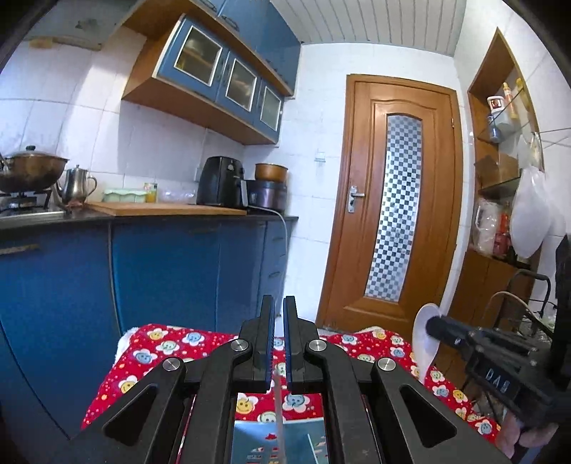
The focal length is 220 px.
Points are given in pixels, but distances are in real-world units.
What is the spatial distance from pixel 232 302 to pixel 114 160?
92.2 centimetres

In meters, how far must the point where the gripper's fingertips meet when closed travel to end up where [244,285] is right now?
1.027

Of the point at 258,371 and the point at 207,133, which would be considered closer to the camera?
the point at 258,371

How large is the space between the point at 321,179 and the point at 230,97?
0.816 meters

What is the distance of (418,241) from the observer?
123.6 cm

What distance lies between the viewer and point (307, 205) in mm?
1524

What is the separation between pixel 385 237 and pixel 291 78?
1.371 metres

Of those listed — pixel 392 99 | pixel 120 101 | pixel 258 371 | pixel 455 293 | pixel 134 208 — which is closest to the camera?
pixel 258 371

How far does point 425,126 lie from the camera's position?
1.110 metres

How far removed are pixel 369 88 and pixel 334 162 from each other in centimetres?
67.4

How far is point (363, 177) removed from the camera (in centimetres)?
134.6

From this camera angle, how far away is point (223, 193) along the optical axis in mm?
1107

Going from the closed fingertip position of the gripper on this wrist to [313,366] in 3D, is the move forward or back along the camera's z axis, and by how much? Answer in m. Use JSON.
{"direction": "back", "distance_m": 0.058}

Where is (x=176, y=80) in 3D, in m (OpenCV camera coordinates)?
(-0.435, -0.685, 0.652)

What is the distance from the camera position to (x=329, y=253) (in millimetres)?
1489

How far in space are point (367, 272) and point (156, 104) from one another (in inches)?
63.52

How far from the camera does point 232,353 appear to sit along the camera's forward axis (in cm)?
7.4

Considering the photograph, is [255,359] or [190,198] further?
[190,198]

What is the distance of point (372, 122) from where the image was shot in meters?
1.264

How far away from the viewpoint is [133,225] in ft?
1.651

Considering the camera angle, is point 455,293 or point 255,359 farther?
point 455,293

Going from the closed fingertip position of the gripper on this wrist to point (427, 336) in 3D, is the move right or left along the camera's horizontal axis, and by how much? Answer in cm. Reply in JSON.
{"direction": "right", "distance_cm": 12.7}

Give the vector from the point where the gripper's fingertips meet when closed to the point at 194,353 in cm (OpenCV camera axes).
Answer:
(-14.9, 15.3, 19.6)

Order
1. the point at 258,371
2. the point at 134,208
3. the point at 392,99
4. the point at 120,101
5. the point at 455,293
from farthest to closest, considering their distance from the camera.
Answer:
the point at 392,99, the point at 455,293, the point at 120,101, the point at 134,208, the point at 258,371

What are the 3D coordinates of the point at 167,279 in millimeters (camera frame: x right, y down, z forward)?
(-373, 115, 652)

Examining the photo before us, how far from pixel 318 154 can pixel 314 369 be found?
61.52 inches

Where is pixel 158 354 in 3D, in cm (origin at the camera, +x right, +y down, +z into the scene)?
(-20.4, 18.5, 29.4)
